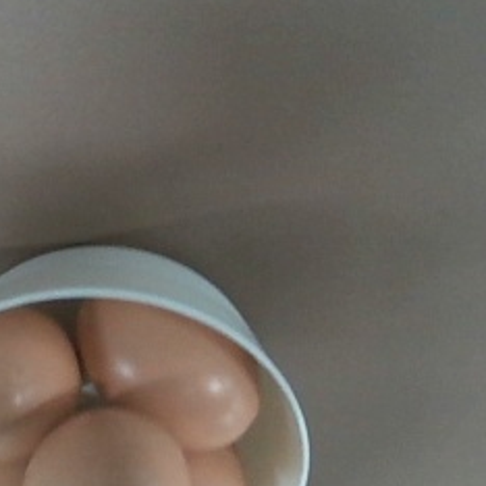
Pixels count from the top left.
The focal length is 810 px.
Q1. To get to the egg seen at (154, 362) in this view, which way must the bowl seen at (79, 268) slide, left or right?
A. left B. right
A1. B

Q2. Estimate the width of the egg: is it above 54 millimeters?
A. Yes B. No
A2. B

Q3. In the image, to move the egg to the bowl seen at (79, 268), is the direction down or up?
A. down B. up
A3. B

